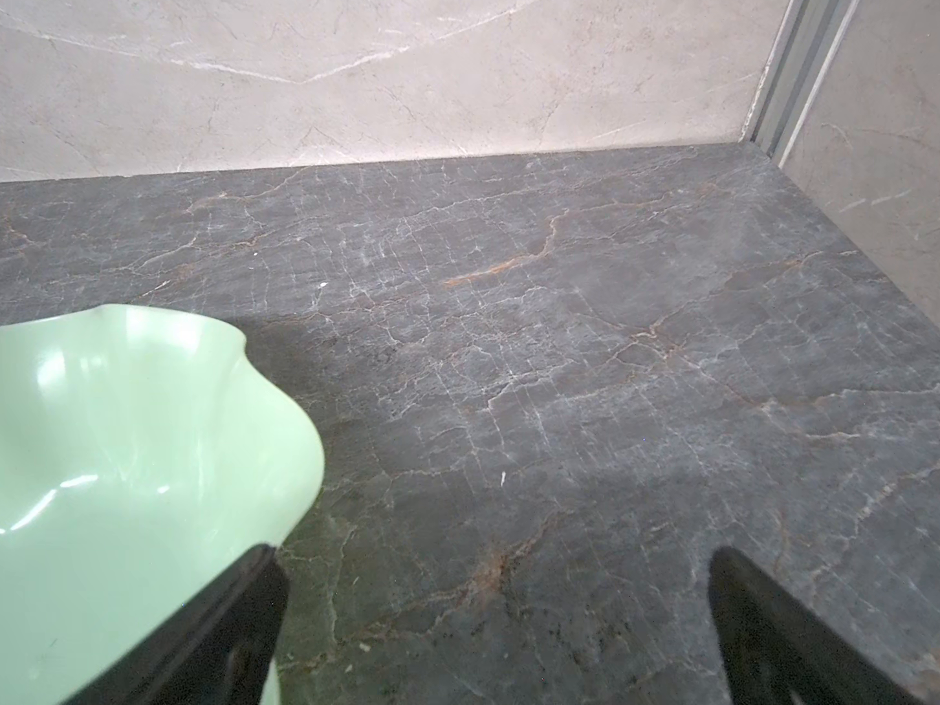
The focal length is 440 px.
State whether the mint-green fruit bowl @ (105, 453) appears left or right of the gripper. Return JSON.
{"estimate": "left"}

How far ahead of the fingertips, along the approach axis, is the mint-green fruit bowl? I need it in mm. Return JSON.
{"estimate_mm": 85}

